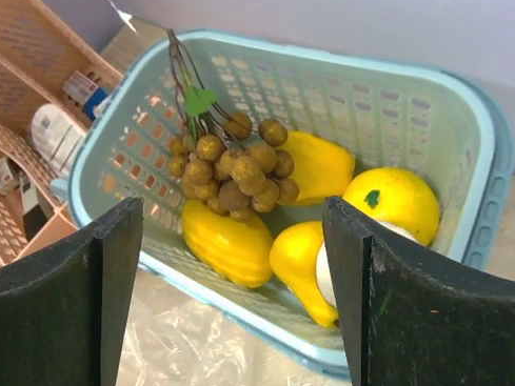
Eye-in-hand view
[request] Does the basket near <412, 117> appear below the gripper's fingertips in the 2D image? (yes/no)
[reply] no
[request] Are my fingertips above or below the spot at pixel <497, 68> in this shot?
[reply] below
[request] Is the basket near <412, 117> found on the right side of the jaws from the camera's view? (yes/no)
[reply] yes
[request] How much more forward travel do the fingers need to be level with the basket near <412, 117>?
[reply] 0.136 meters
